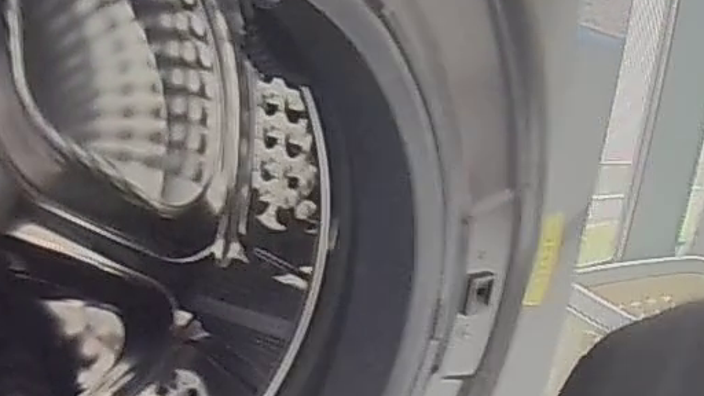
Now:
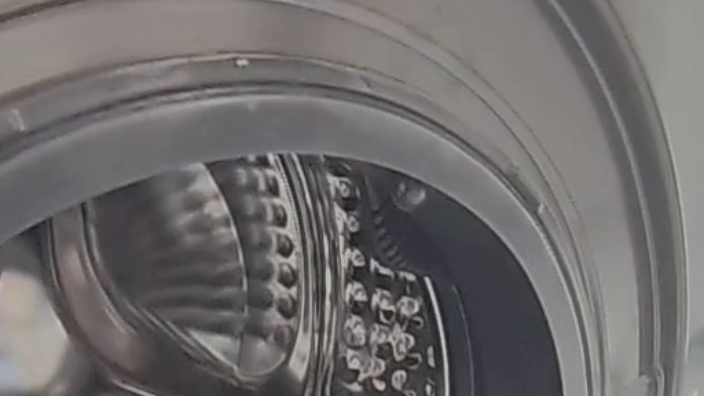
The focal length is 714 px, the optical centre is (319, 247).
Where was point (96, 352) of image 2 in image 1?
[22, 177]
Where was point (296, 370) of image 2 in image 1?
[212, 202]
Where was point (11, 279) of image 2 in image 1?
out of view
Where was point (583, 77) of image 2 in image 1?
out of view
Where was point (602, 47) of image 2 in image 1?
out of view
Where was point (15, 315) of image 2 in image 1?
out of view
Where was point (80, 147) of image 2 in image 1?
out of view
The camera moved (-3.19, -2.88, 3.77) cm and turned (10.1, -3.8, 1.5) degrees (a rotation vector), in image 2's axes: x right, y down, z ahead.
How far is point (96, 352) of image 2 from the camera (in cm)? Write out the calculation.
In image 1: (22, 177)
Lens distortion: too large to triangulate
Depth ≈ 44.8 cm
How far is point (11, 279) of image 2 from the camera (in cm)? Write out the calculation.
In image 1: out of view, so can't triangulate
Depth ≈ 40.2 cm
